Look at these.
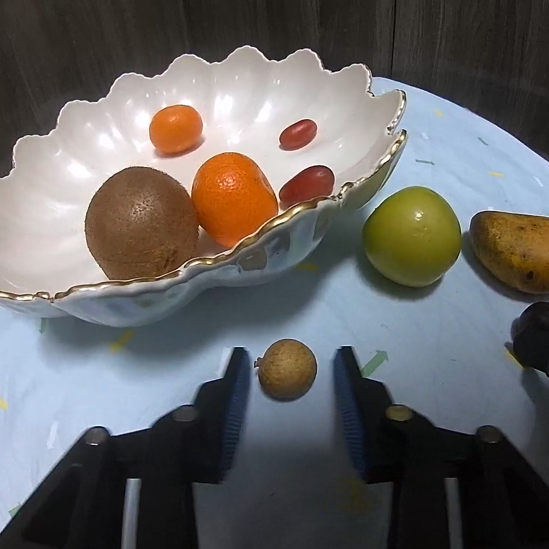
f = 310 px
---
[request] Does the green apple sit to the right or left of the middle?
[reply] Right
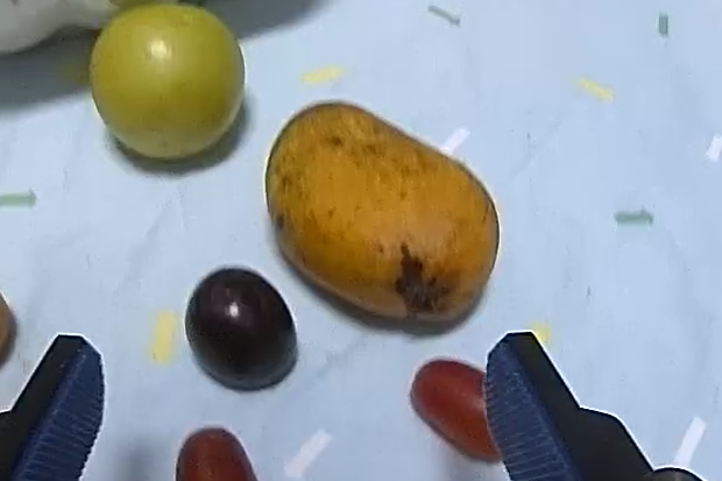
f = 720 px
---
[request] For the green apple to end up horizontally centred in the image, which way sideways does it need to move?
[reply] Right
